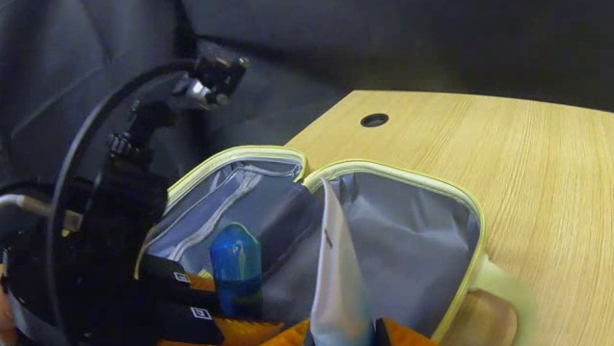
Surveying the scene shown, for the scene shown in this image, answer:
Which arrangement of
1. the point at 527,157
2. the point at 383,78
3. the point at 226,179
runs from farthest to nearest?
the point at 383,78 > the point at 226,179 > the point at 527,157

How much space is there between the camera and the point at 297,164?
0.41m

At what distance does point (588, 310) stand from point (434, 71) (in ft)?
1.61

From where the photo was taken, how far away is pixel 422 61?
1.630ft

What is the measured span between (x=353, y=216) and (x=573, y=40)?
1.470 feet

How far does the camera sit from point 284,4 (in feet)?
1.76

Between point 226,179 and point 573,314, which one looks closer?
point 573,314

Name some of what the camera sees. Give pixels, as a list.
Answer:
- wooden table (608,238)

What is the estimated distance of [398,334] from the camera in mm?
115

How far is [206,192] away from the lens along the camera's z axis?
453 millimetres

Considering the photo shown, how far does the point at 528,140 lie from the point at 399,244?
0.28 metres

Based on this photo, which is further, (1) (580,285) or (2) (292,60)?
(2) (292,60)

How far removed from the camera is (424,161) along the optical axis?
1.347 feet

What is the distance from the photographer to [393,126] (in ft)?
1.67

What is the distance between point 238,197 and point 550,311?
403 millimetres

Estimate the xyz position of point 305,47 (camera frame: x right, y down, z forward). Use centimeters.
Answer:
(-1.0, -29.9, 60.1)

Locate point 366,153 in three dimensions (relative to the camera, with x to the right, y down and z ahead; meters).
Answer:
(0.093, -0.035, 0.475)

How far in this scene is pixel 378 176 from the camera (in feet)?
1.09
